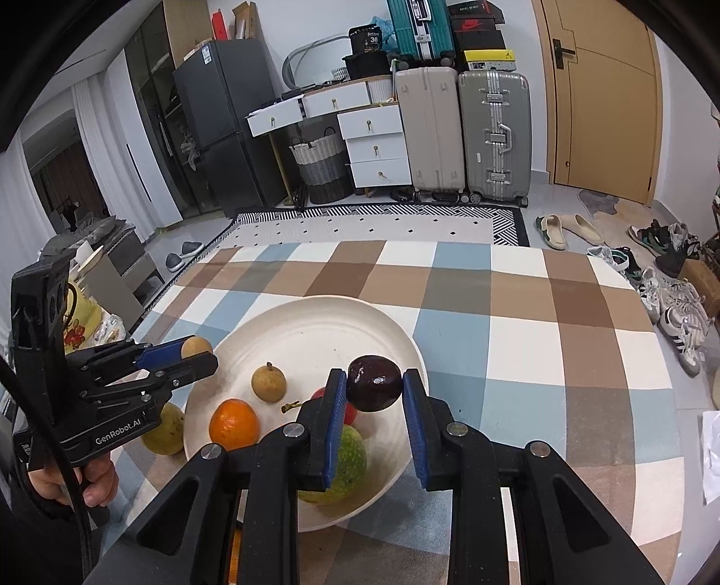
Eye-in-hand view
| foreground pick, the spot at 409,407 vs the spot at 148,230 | the spot at 409,407 |
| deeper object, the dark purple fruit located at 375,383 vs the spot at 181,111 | the spot at 181,111 |
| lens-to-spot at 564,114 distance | 108 centimeters |
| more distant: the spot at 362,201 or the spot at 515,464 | the spot at 362,201 |
